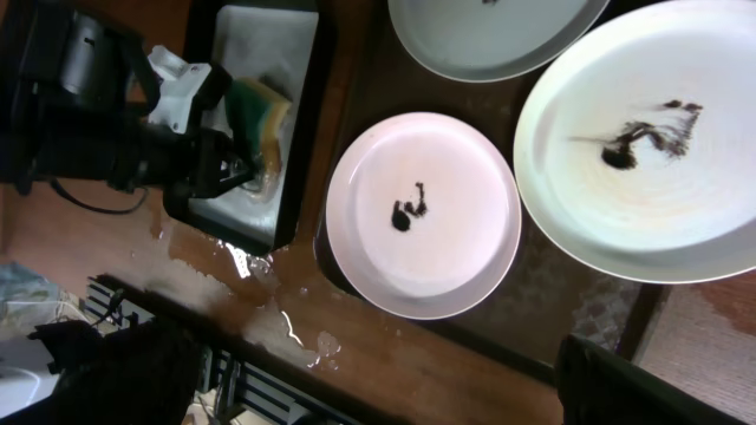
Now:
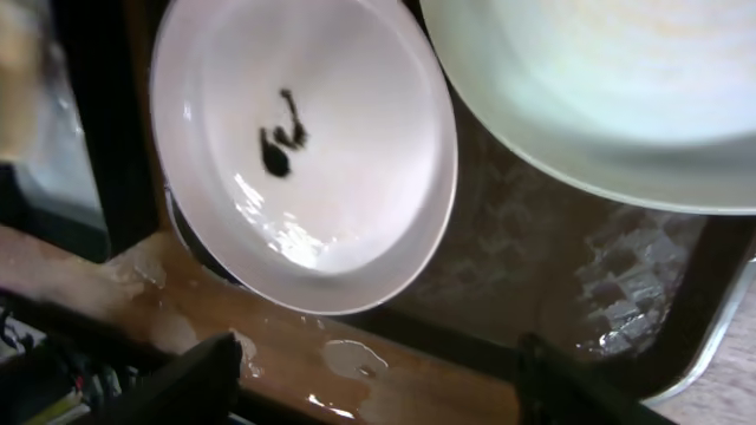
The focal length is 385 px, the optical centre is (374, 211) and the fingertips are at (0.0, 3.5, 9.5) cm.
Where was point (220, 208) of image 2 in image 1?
[352, 243]
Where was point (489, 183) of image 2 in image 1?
[531, 256]
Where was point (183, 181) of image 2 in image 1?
[335, 220]
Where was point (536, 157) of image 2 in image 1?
[561, 245]
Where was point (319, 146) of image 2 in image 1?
[433, 218]
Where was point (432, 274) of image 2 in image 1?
[487, 304]
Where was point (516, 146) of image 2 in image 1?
[550, 237]
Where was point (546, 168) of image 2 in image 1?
[565, 251]
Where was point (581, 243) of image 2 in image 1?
[577, 296]
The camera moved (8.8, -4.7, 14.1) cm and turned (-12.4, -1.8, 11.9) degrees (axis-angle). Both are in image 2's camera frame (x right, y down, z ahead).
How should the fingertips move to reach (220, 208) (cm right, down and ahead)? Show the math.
In image 1: (352, 243)
Lens distortion: small
Without the rotation = (352, 243) rotated by (12.4, 1.8, -11.9) degrees = (362, 163)
Disparity in x = 362 - 220 = 142 px
Pixels from centre = 362 - 374 = -12 px
Depth = (focal length * move right - pixels from centre * move ahead) / disparity = (385 * 8.8 - (-12) * 14.1) / 142 = (3388 - (-169.2)) / 142 = 3557.2 / 142 = 25.1 cm
Right of the camera = (x - centre x) * depth / focal length = (220 - 374) * 25.1 / 385 = -10.0 cm
Down from the camera = (y - centre y) * depth / focal length = (208 - 211) * 25.1 / 385 = -0.2 cm
Offset = (right, down, depth) - fingertips = (-10.0, -0.2, 25.1) - (0.0, 3.5, 9.5) = (-10.0, -3.7, 15.6) cm
Between the fingers? no
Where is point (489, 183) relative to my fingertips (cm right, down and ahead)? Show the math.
In image 1: (531, 256)
Lens distortion: small
Without the rotation = (531, 256) rotated by (12.4, 1.8, -11.9) degrees = (544, 138)
Disparity in x = 544 - 489 = 55 px
Pixels from centre = 544 - 374 = 170 px
Depth = (focal length * move right - pixels from centre * move ahead) / disparity = (385 * 8.8 - 170 * 14.1) / 55 = (3388 - 2397) / 55 = 991 / 55 = 18.0 cm
Right of the camera = (x - centre x) * depth / focal length = (489 - 374) * 18.0 / 385 = 5.4 cm
Down from the camera = (y - centre y) * depth / focal length = (183 - 211) * 18.0 / 385 = -1.3 cm
Offset = (right, down, depth) - fingertips = (5.4, -1.3, 18.0) - (0.0, 3.5, 9.5) = (5.4, -4.8, 8.5) cm
Between the fingers? no
